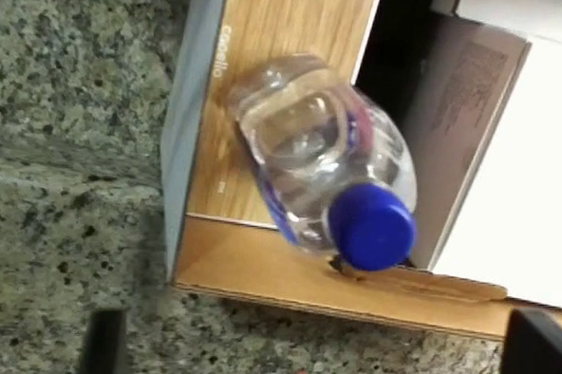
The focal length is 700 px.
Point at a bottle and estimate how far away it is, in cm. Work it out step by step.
Location: (326, 147)
Edge pixels: (260, 191), (401, 136)
Size in pixels = √((401 − 260)² + (191 − 136)²) = 151 px
Physical size ≈ 6.9 cm
Depth = focal length × physical size / size in pixels = 700 × 6.9 / 151 = 32.0 cm
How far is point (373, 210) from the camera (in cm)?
25.8
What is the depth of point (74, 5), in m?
0.540
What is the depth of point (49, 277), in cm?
51.9
